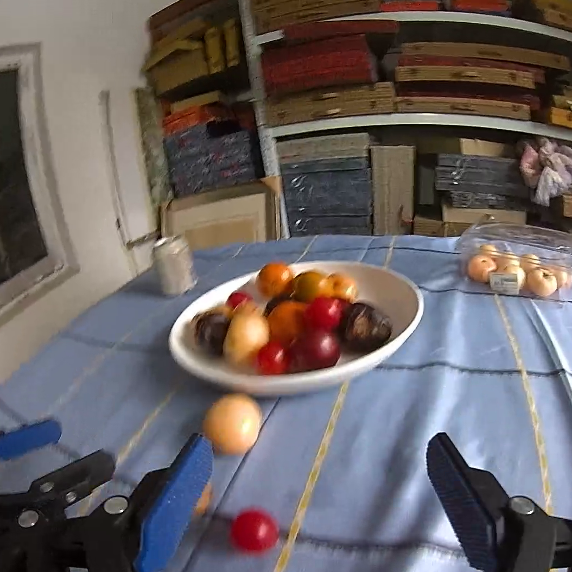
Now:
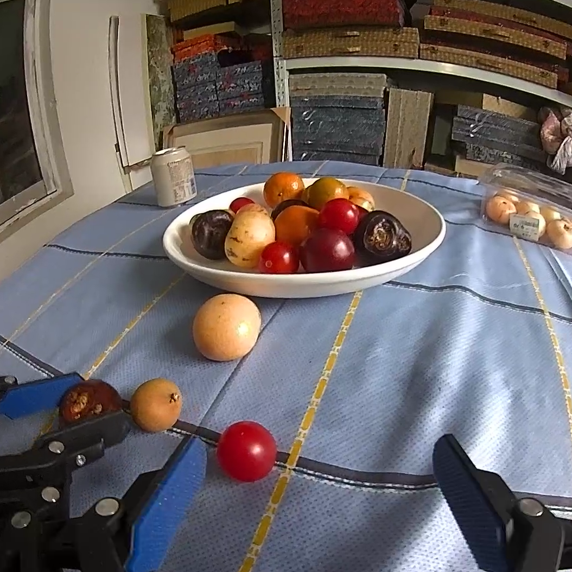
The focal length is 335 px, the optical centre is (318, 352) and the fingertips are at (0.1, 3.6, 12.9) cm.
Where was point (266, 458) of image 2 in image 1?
[272, 534]
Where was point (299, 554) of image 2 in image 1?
out of view
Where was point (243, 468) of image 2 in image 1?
[253, 543]
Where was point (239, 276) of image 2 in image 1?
[239, 378]
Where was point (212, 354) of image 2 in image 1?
[221, 448]
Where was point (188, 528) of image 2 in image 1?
out of view
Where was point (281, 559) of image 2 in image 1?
out of view
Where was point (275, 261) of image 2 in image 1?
[270, 361]
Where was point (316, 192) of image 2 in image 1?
[302, 287]
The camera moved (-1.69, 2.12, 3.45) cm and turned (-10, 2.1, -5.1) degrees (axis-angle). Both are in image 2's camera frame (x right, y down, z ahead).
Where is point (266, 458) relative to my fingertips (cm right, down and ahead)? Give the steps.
In image 1: (272, 534)
Lens distortion: too large to triangulate
Depth ≈ 13.5 cm
Right of the camera ≈ -2.2 cm
Down from the camera ≈ 4.5 cm
From the fingertips = (right, down, depth) - fingertips = (-2.2, 4.5, 13.5) - (0.1, 3.6, 12.9) = (-2.3, 0.9, 0.6) cm
Would the fingertips close on that exact spot? maybe
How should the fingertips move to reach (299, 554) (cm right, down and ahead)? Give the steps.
In image 1: out of view, so can't triangulate
Depth ≈ 11.9 cm
Right of the camera ≈ -0.8 cm
Down from the camera ≈ 8.3 cm
From the fingertips = (right, down, depth) - fingertips = (-0.8, 8.3, 11.9) - (0.1, 3.6, 12.9) = (-0.9, 4.7, -1.0) cm
Would the fingertips close on that exact spot? no
